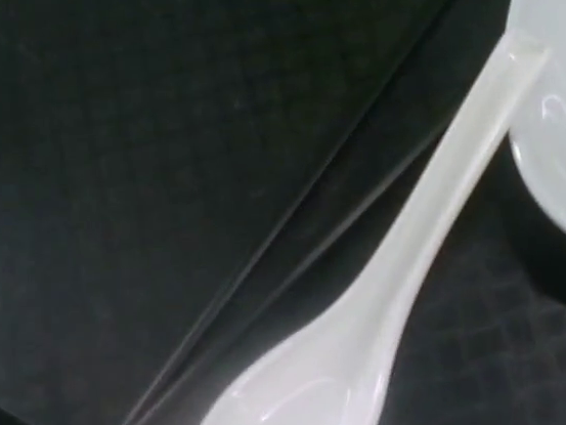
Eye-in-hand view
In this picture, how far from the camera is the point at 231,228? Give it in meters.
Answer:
Looks like 0.287 meters.
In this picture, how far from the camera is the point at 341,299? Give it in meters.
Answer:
Looks like 0.255 meters.
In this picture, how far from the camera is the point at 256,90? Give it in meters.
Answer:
Looks like 0.302 meters.
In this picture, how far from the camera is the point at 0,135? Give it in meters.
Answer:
Looks like 0.316 meters.
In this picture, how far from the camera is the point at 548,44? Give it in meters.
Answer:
Looks like 0.253 meters.
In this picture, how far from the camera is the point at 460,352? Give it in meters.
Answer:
Looks like 0.258 meters.
